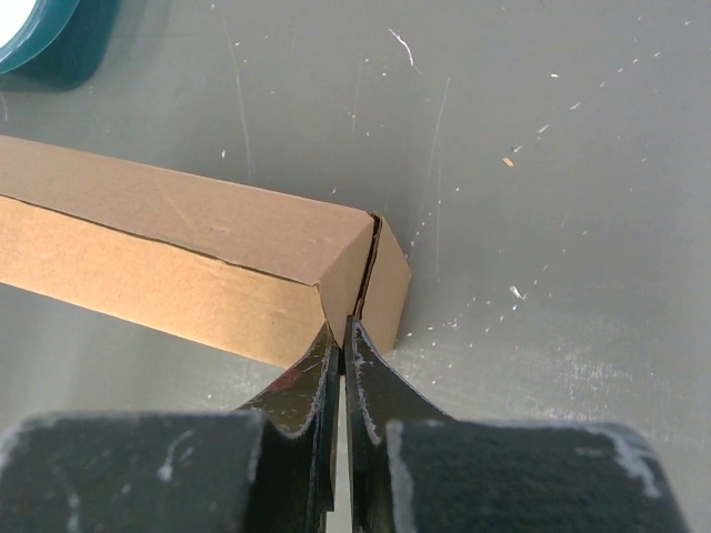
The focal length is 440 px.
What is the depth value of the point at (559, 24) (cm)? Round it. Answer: 33
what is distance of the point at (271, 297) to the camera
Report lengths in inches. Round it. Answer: 6
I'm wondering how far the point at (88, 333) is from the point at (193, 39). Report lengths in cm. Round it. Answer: 30
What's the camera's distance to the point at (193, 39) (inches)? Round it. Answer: 16
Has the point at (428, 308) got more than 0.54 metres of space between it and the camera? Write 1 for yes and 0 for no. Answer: 0
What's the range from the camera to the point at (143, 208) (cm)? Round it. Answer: 18
